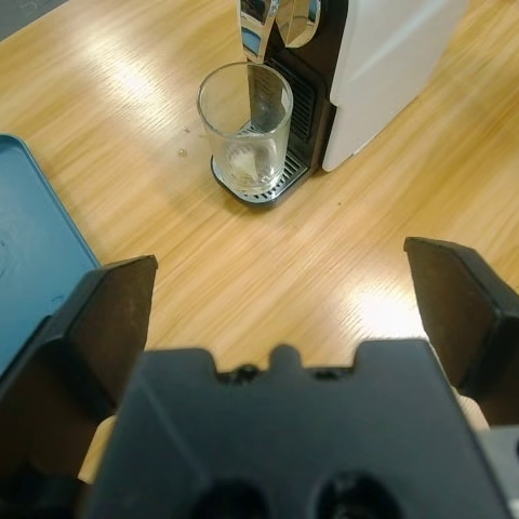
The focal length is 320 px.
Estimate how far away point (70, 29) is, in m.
0.392
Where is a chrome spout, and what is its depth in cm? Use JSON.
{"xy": [301, 26], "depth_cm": 19.7}
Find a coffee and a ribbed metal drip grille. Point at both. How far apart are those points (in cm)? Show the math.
Coffee: at (245, 164), depth ≈ 27.3 cm
Ribbed metal drip grille: at (293, 169), depth ≈ 32.4 cm
Offset in the image plane ≈ 4.5 cm
Depth offset = 32.4 − 27.3 = 5.1 cm
Total distance = √(offset in the image plane² + depth offset²) = √(4.5² + 5.1²) = 6.8 cm
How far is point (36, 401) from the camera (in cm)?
6.7
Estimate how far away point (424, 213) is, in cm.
34.5
